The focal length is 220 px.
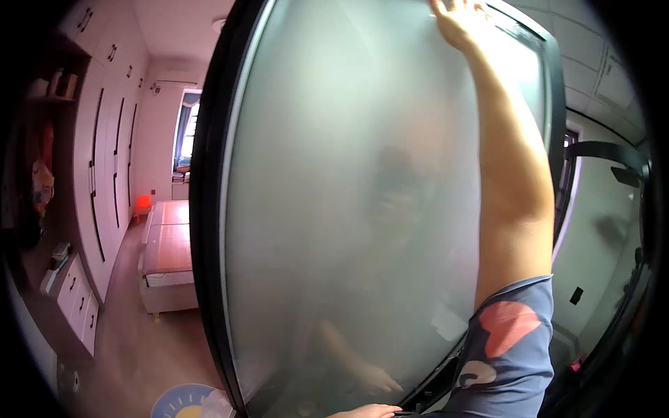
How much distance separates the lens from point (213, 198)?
37.6 cm

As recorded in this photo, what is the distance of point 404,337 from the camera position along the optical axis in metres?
0.516

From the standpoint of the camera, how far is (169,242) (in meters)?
1.616

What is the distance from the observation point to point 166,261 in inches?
54.86

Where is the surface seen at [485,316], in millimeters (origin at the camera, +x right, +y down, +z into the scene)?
(130, 86, 130)

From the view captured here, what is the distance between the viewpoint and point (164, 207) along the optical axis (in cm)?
230.6

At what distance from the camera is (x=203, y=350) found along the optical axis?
42.12 inches

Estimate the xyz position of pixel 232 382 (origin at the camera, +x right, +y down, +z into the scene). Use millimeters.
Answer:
(-398, 681, 603)

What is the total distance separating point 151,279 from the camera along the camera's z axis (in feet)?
4.047

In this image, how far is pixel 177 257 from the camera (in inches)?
57.65

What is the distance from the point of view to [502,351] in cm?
9.9
